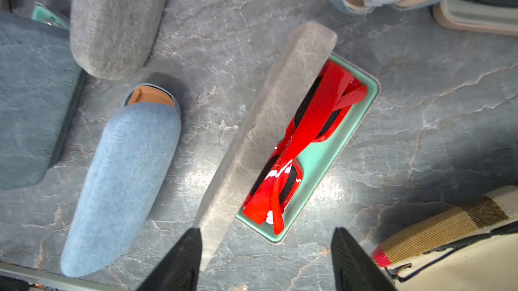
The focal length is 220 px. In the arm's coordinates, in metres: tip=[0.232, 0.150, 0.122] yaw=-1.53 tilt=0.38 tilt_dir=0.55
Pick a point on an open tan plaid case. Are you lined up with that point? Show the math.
Open tan plaid case: at (460, 218)
Where the gripper would land: (288, 157)
Offset right in the picture ≈ 0.115 m
Offset up in the picture ≈ -0.016 m
Picture right, in the arm's axes = (cos(yaw), sin(yaw)) = (cos(-1.53), sin(-1.53)) = (0.041, -0.999)
Picture up, in the arm's axes = (-sin(yaw), cos(yaw)) = (0.999, 0.041)
Move = offset right × picture right + offset up × picture up = 0.115 × (0.041, -0.999) + (-0.016) × (0.999, 0.041) = (-0.011, -0.116) m
New position = tip + move = (0.232, 0.150) + (-0.011, -0.116) = (0.221, 0.034) m
Length of the move = √((-0.011)² + (-0.116)²) = 0.117 m
Lined up (within 0.02 m)? 0.117 ≥ 0.02, so no
